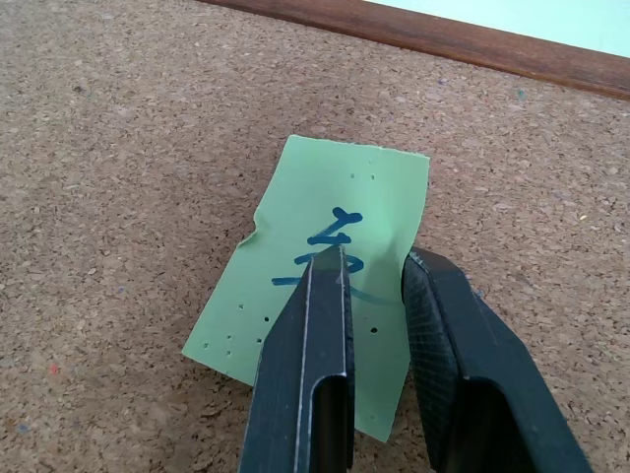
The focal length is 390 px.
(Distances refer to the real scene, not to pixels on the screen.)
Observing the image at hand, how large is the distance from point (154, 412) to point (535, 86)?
150 millimetres

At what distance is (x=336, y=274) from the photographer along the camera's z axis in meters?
0.080

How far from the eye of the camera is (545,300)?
0.325 feet

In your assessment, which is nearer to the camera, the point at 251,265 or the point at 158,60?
the point at 251,265

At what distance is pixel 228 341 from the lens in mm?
94

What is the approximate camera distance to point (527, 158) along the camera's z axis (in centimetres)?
11.7

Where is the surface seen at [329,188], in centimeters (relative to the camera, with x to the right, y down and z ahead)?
(0.5, -1.3, 10.9)

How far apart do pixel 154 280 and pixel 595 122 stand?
0.143 m

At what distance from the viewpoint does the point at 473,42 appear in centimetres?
13.6

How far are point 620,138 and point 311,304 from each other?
0.118m

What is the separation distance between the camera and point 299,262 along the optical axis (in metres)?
0.101

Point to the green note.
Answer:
(324,245)

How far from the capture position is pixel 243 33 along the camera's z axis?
141mm

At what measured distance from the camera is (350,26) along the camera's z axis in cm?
14.0

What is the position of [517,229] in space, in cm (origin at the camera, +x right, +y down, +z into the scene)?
(5.8, -0.2, 10.7)

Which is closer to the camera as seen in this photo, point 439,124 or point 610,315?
point 610,315

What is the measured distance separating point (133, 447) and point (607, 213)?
0.138 meters

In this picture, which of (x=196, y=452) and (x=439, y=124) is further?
(x=439, y=124)
